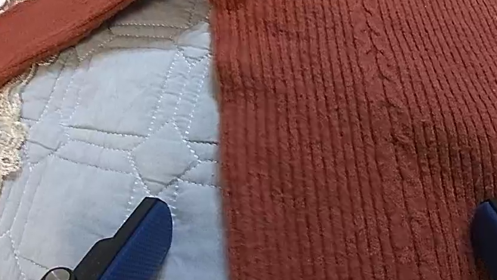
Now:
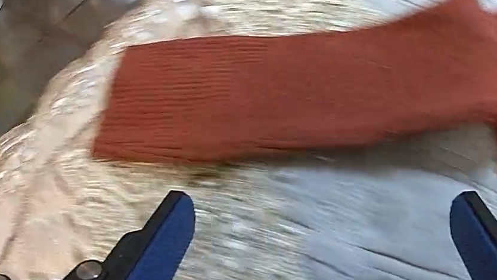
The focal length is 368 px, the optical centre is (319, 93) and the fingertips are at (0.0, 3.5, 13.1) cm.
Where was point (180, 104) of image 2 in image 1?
out of view
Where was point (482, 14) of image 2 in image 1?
out of view
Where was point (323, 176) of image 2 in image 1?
[49, 77]
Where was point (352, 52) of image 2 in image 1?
out of view
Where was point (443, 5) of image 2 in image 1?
out of view
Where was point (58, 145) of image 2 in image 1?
out of view
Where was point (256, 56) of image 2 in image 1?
[28, 10]
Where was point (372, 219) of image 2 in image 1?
[78, 100]
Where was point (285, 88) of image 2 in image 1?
[35, 23]
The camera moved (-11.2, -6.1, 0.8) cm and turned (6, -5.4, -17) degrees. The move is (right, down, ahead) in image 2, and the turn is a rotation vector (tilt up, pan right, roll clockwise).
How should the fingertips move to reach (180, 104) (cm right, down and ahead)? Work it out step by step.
In image 1: out of view, so can't triangulate
Depth by eye ≈ 16.1 cm
Right of the camera ≈ -6.4 cm
Down from the camera ≈ 0.5 cm
Offset = (right, down, depth) - fingertips = (-6.4, 0.5, 16.1) - (0.0, 3.5, 13.1) = (-6.4, -3.0, 3.0) cm
Would closing now pinch that exact spot? no
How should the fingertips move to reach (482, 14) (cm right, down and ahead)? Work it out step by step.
In image 1: out of view, so can't triangulate
Depth by eye ≈ 18.7 cm
Right of the camera ≈ 9.0 cm
Down from the camera ≈ -4.4 cm
Offset = (right, down, depth) - fingertips = (9.0, -4.4, 18.7) - (0.0, 3.5, 13.1) = (9.0, -7.9, 5.6) cm
Would closing now pinch that exact spot? no
